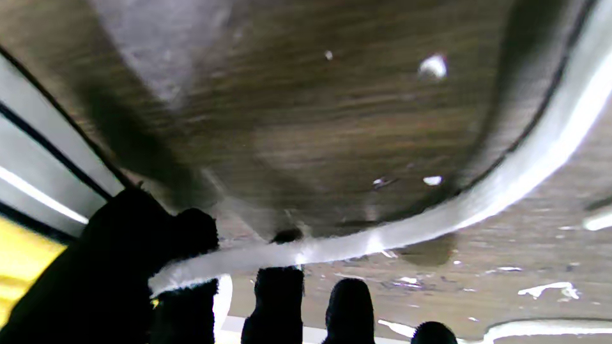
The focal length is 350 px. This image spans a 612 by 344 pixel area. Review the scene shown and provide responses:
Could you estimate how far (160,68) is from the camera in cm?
7.2

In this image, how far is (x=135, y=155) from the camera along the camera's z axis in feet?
0.346

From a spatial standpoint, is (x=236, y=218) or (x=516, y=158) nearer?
(x=516, y=158)

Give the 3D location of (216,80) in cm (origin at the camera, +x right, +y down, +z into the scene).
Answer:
(-1.9, -1.9, 7.3)

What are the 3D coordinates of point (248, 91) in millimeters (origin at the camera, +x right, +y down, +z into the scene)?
(-12, -17, 75)

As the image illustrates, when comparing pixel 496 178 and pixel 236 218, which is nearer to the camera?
pixel 496 178

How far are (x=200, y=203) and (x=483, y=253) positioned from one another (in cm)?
10.8

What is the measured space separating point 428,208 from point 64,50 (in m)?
0.101

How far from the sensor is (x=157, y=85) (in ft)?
0.252

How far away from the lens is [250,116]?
8.2 centimetres

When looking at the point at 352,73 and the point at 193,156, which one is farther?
the point at 193,156

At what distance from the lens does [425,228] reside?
11.9 cm

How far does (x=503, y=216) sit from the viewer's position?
0.109m

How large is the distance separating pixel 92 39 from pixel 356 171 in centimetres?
6.8

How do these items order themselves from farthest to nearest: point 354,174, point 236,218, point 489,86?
1. point 236,218
2. point 354,174
3. point 489,86

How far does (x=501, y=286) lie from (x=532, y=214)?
7.7cm

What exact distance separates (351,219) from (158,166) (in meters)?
0.067

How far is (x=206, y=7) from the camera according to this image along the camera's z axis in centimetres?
5.9

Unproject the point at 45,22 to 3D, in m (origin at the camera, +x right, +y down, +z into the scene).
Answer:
(-0.051, -0.029, 0.066)

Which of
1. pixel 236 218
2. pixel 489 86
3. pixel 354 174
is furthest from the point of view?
pixel 236 218

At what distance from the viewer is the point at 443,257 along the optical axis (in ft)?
0.486

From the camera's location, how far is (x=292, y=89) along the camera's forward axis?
0.238 ft

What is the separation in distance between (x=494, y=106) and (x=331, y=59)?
31 mm
